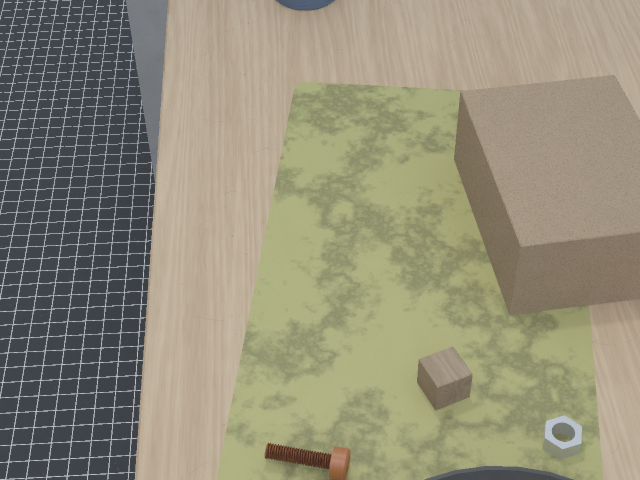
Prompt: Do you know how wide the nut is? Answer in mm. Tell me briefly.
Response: The real-world width of the nut is close to 27 mm.

